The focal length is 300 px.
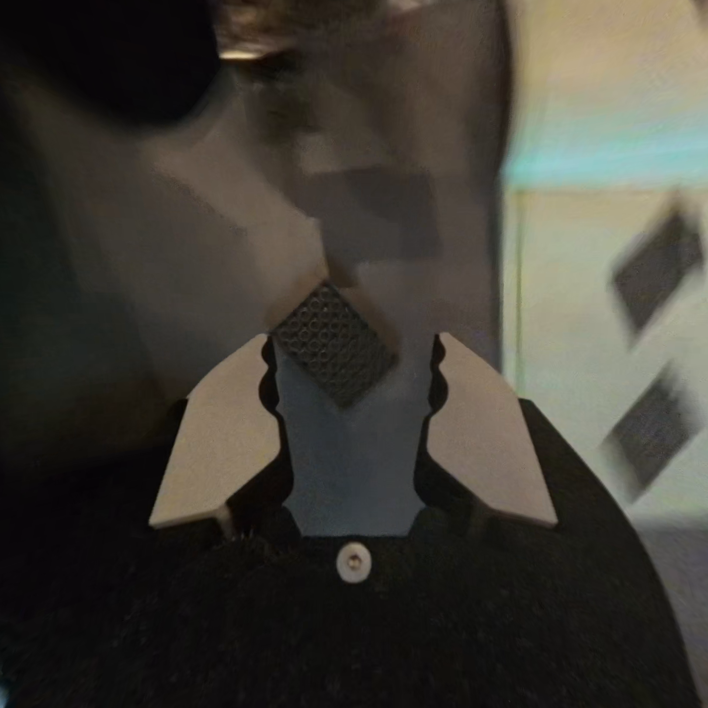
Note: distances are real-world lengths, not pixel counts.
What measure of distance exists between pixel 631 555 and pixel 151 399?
0.701ft

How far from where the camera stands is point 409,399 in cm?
17.5

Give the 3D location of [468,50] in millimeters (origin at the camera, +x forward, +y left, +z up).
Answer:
(160, -62, 164)

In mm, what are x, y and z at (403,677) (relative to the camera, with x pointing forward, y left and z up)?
(38, -6, -42)

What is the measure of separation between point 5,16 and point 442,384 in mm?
275

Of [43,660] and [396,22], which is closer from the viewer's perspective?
[43,660]

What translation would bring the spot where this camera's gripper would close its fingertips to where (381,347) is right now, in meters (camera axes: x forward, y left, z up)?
(0.026, -0.016, -0.005)

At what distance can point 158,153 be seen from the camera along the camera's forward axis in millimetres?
168

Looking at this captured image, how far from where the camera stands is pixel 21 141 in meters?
0.168

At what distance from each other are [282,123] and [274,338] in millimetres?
120

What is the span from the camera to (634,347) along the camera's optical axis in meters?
0.167

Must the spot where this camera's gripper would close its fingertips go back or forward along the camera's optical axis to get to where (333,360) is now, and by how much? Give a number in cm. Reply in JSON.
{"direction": "forward", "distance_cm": 2.7}

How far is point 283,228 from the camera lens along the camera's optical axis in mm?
170

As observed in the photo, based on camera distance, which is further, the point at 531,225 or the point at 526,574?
the point at 531,225

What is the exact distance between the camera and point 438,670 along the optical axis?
39 millimetres

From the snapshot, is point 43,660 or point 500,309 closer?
point 43,660

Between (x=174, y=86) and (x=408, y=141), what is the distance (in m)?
0.127

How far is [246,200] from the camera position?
16.9 cm

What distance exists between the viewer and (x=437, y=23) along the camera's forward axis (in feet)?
0.523

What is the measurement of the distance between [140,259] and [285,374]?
0.352ft

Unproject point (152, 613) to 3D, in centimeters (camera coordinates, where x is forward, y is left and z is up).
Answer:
(4.4, 3.0, -3.8)

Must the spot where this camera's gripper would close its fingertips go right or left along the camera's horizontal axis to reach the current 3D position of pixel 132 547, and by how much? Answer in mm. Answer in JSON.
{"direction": "left", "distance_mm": 41}

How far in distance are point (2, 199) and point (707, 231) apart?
39.5cm

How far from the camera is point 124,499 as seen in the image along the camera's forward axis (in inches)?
2.48

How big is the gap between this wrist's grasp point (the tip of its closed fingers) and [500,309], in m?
0.089
